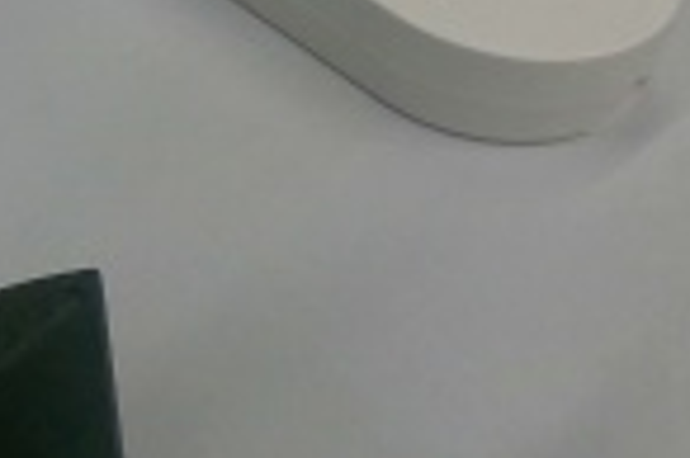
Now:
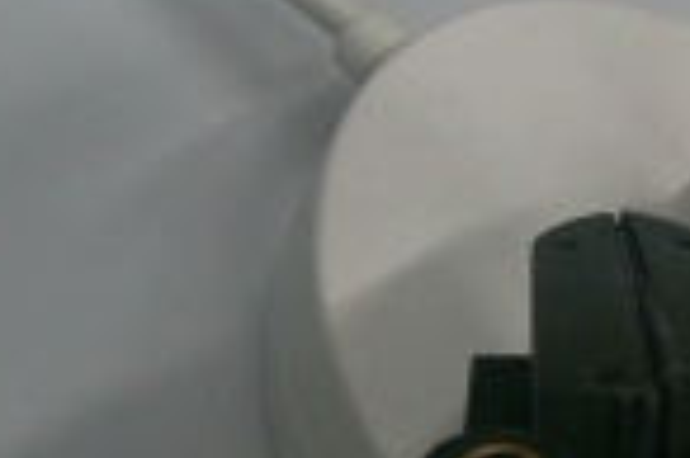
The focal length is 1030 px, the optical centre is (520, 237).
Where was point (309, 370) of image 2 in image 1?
out of view
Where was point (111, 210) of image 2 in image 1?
out of view
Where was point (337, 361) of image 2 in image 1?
out of view
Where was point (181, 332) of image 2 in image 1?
out of view
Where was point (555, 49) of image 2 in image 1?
out of view
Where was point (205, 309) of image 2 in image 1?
out of view
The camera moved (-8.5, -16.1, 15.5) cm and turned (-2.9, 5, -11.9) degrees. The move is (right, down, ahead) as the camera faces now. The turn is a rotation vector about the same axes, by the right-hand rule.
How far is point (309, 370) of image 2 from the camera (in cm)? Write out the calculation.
In image 1: out of view, so can't triangulate
Estimated depth ≈ 11.1 cm
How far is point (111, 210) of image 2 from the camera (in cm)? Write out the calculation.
In image 1: out of view, so can't triangulate
Estimated depth ≈ 13.7 cm
